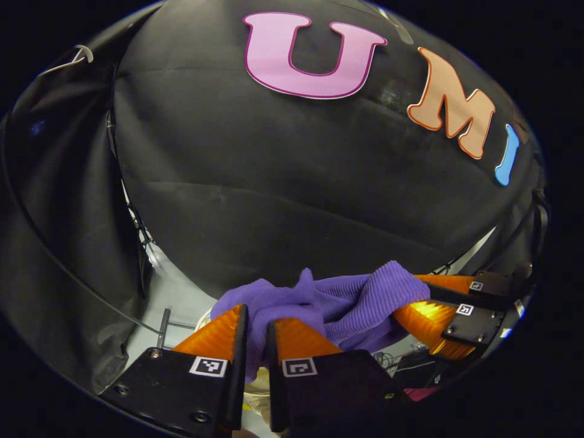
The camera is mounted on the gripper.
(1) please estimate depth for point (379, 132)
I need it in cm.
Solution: 34.0 cm from the camera.
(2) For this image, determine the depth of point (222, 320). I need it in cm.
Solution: Looks like 10.3 cm.
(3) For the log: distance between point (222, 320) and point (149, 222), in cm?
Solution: The distance is about 55.6 cm.
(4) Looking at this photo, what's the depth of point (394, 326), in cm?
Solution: About 13.2 cm from the camera.
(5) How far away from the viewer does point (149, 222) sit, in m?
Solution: It's roughly 0.487 m from the lens.
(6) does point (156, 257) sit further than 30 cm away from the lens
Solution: Yes
